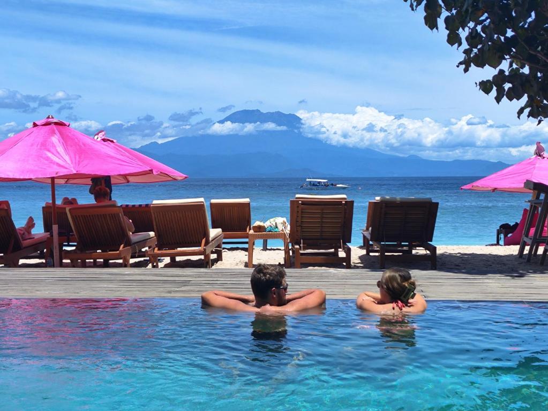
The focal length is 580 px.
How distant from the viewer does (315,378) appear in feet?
12.9

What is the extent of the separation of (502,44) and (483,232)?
50.7 ft

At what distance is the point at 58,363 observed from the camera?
13.8 feet

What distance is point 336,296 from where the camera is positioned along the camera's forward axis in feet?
19.1

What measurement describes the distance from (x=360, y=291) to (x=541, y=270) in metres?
3.39

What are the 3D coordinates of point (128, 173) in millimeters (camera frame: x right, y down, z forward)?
(-1909, -419, 7570)

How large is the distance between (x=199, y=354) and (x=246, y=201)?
7.07m

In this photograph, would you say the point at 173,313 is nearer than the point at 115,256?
Yes

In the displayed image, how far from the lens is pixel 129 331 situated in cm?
491

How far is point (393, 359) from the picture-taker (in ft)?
14.2

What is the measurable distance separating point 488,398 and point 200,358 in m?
2.05

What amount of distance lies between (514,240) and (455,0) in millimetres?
7013

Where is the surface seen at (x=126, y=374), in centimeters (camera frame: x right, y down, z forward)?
(-102, 118, 399)

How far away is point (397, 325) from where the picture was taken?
200 inches

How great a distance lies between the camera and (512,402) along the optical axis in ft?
11.7

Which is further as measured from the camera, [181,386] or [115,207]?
[115,207]

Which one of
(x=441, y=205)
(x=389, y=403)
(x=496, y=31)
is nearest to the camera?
(x=389, y=403)

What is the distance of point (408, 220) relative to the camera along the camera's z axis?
8.84 metres

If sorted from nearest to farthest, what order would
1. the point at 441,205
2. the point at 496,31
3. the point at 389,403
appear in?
the point at 389,403
the point at 496,31
the point at 441,205

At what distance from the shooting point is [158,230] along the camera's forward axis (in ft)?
28.2

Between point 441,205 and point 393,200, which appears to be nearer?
point 393,200

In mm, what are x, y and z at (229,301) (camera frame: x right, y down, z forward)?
(-428, 909, 5473)

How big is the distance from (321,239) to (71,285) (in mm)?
4019
